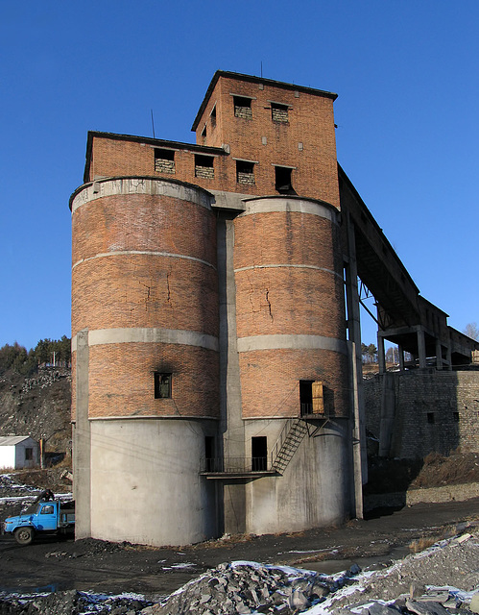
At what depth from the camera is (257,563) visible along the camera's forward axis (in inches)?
702

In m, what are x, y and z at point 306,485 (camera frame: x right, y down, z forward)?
(3.10, 8.20, 26.83)

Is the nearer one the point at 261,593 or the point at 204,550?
the point at 261,593

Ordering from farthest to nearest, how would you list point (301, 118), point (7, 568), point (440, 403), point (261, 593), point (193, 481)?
point (440, 403)
point (301, 118)
point (193, 481)
point (7, 568)
point (261, 593)

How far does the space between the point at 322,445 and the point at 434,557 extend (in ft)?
38.9

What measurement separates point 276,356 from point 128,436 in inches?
310

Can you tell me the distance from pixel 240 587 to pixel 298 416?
12.8m

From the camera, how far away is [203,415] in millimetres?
26078

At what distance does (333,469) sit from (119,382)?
1105cm

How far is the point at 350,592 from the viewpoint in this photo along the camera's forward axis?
1434 cm

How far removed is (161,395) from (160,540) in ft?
19.3

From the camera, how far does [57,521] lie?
24.4 meters

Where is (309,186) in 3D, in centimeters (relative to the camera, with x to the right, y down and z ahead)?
(380, -652, 3155)

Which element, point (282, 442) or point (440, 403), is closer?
point (282, 442)

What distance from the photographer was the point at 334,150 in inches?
1283

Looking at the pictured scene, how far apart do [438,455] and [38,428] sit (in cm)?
5023

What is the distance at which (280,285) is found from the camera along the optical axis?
93.2ft

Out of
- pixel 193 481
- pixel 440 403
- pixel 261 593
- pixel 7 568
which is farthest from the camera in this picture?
pixel 440 403

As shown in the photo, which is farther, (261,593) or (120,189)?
(120,189)

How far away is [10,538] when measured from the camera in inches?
1032

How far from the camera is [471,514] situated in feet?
99.2

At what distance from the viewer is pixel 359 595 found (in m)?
13.7

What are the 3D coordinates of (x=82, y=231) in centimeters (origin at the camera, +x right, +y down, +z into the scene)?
(-738, -358, 2730)
